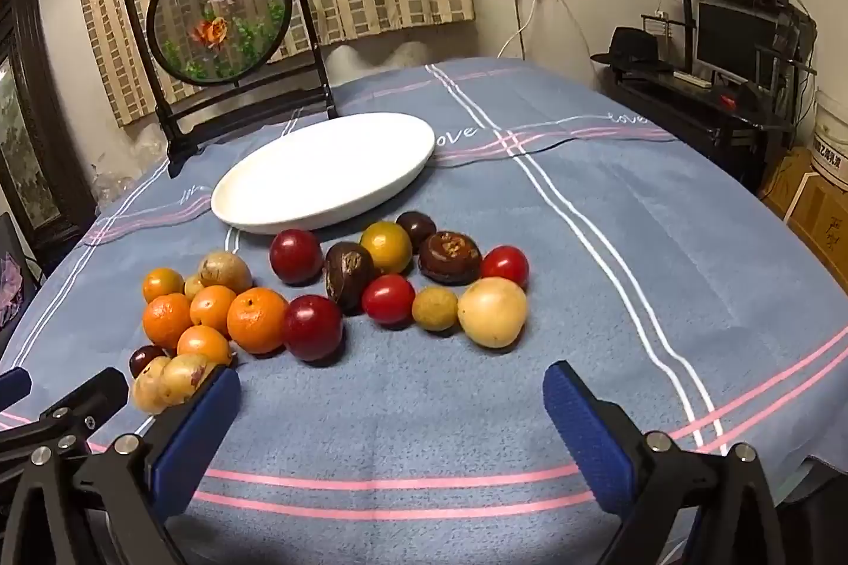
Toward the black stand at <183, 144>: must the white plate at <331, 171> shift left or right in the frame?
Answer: left
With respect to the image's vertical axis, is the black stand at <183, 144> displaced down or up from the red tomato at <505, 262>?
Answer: up
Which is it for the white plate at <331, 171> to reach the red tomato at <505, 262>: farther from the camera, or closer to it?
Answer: closer
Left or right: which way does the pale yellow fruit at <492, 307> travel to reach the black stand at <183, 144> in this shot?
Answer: left
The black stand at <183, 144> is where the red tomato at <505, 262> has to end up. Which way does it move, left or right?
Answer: left
